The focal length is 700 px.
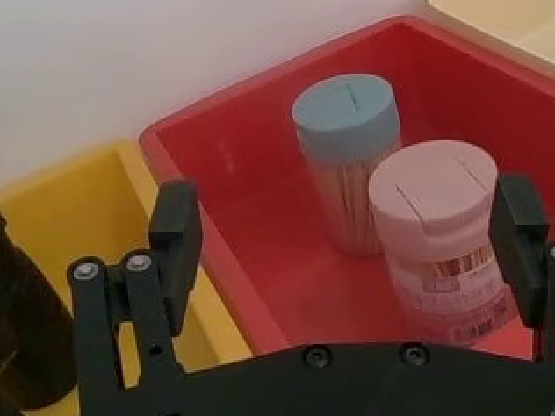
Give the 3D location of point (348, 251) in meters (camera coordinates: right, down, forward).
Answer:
(0.038, 0.022, 0.365)

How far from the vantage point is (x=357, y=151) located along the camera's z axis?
318mm

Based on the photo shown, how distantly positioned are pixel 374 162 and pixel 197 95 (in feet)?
0.465

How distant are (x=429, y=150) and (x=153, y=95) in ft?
0.628

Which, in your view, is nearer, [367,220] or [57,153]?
[367,220]

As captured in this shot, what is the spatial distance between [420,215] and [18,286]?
0.582 ft

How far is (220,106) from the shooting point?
1.299 ft

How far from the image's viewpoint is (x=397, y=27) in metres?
0.414

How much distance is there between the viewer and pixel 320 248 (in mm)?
378

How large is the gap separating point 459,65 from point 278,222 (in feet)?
0.444

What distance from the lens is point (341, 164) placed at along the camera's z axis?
32.4 centimetres

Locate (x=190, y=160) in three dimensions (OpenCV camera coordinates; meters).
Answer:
(-0.049, -0.028, 0.403)

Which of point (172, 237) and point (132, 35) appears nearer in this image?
point (172, 237)

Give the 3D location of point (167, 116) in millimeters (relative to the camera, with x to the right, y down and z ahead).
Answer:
(-62, -53, 398)

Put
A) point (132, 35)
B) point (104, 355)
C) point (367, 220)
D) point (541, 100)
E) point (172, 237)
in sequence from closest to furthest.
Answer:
point (104, 355), point (172, 237), point (541, 100), point (367, 220), point (132, 35)

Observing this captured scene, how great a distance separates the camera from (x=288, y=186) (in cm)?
42.9

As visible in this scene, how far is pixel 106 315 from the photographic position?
0.144m

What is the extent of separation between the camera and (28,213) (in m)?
0.383

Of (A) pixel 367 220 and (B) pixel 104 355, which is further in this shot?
(A) pixel 367 220

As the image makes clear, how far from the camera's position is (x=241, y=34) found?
16.16 inches

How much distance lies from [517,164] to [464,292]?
0.120 metres

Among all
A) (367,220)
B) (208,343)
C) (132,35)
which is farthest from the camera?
(132,35)

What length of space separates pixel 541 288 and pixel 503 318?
0.489 ft
